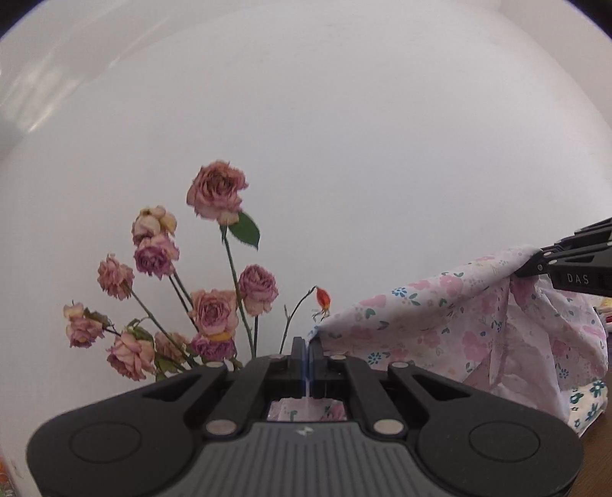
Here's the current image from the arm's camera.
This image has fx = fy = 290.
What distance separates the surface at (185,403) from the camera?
66 millimeters.
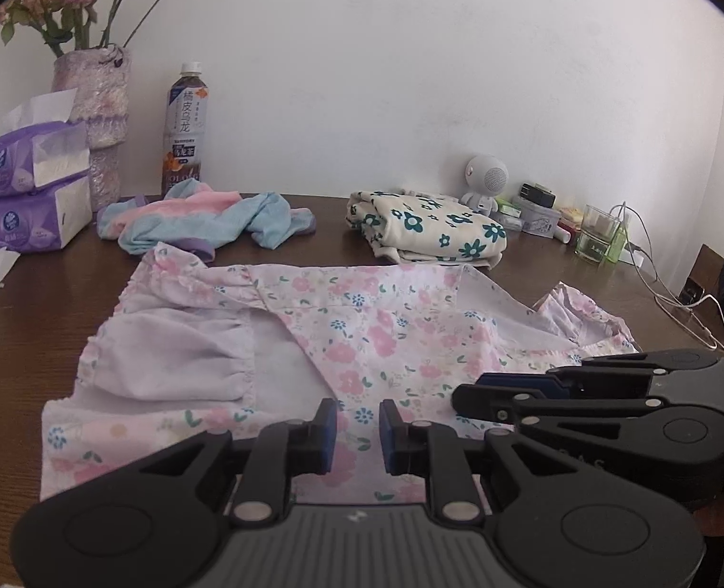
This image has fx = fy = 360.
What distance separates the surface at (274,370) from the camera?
192 millimeters.
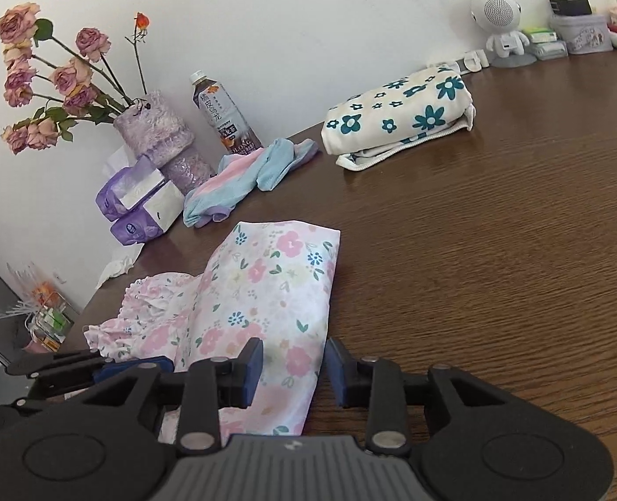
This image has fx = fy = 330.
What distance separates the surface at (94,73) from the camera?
474 millimeters.
